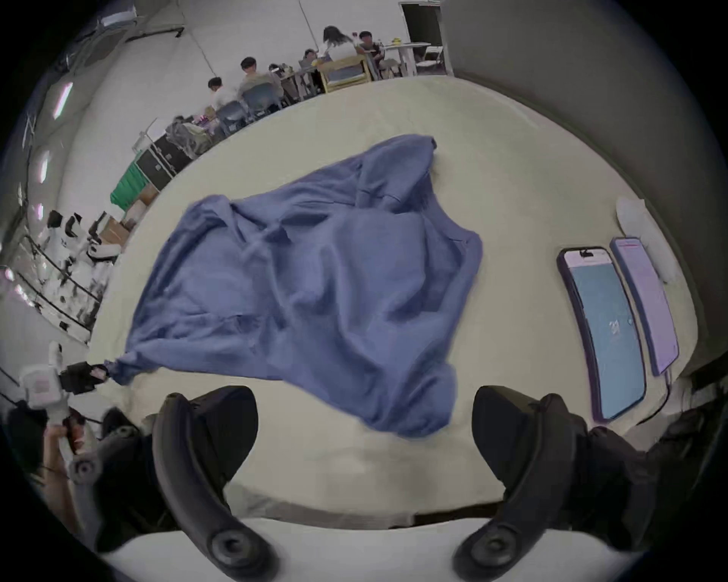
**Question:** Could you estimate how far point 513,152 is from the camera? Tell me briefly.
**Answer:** That's 0.233 metres.

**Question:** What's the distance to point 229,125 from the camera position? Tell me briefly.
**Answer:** Close to 2.230 metres.

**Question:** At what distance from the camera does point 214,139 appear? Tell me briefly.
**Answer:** It's 2.484 metres away.

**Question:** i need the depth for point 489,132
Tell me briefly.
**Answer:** Looks like 0.270 metres.

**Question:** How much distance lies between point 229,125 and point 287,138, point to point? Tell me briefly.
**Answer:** Close to 3.318 metres.

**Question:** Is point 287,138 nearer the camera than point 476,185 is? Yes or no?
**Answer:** No.

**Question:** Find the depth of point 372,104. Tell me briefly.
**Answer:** The depth is 0.454 metres.

